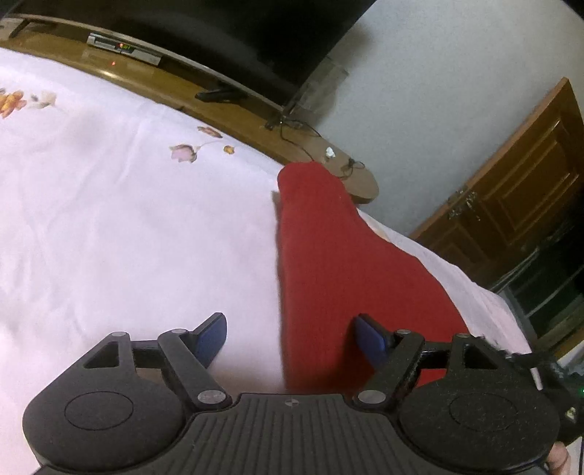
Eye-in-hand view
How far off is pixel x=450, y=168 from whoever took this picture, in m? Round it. 1.08 m, roughly.
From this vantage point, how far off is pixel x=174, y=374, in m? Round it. About 0.07 m.
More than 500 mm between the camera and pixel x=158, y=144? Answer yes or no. no
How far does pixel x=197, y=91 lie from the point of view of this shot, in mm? I'd say 576 mm.
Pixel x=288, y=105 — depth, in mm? The depth is 677 mm.
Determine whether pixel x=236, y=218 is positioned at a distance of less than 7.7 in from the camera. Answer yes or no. no
